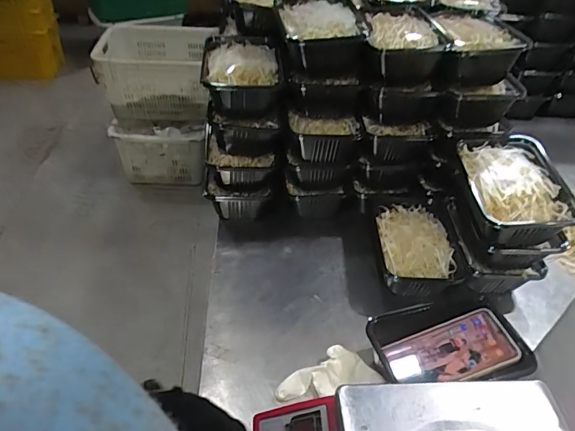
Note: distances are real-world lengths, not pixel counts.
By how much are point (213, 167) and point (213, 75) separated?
0.141 metres

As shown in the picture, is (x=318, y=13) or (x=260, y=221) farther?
(x=260, y=221)

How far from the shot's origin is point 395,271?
2.091 feet

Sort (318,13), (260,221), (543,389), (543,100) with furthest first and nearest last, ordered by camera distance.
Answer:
(543,100), (260,221), (318,13), (543,389)

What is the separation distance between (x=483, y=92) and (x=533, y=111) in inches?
21.21

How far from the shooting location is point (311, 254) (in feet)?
2.374

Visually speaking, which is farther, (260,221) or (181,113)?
(181,113)

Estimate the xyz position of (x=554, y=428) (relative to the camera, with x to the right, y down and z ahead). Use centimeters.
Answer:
(25.2, 20.0, 41.3)

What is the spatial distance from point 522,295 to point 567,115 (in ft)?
2.239

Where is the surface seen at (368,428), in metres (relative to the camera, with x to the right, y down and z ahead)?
(0.075, 0.198, 0.409)

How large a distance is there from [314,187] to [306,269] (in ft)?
0.465

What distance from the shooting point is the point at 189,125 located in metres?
2.086

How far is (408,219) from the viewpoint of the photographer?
701mm

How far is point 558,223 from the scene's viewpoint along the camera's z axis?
0.534 m

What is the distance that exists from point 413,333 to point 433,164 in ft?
0.984

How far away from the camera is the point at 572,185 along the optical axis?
0.953 meters

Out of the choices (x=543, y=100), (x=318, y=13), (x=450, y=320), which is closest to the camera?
(x=450, y=320)

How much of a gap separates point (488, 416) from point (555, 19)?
0.894m

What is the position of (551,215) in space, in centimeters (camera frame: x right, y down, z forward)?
(33.3, 0.0, 55.4)

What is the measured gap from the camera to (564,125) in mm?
1101

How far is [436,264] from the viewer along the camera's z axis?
2.126ft

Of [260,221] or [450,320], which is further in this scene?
[260,221]

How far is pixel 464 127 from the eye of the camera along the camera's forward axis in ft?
2.268
